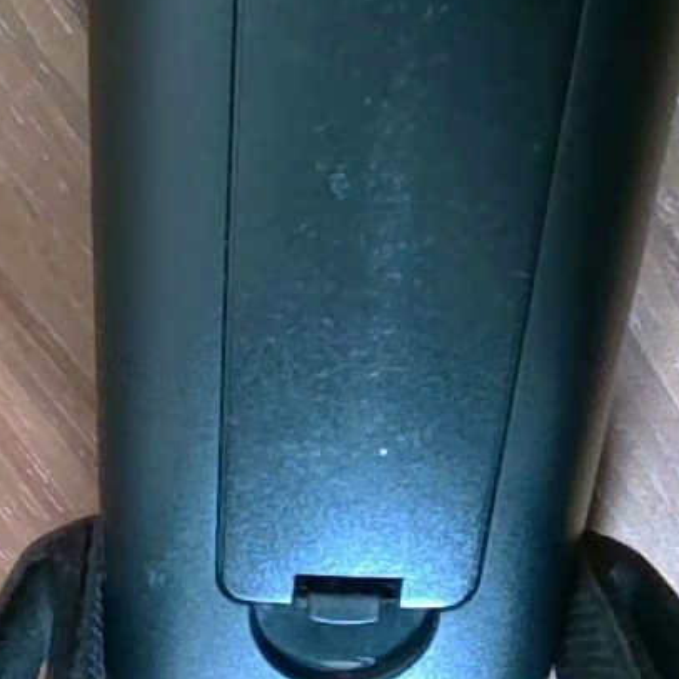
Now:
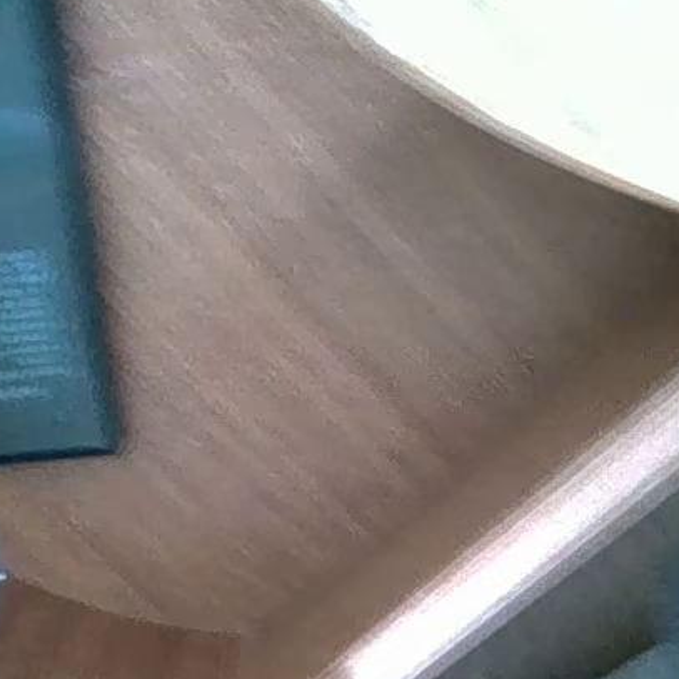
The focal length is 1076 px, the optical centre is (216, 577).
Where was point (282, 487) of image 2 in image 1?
out of view
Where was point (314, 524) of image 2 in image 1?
out of view
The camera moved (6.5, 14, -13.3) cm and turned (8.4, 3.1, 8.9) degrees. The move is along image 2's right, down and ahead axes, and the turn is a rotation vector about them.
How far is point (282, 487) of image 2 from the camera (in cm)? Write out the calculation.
Match in image 1: out of view, so can't triangulate
Estimated depth ~ 29.9 cm
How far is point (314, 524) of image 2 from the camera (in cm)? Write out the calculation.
Match in image 1: out of view, so can't triangulate
Estimated depth ~ 30.2 cm
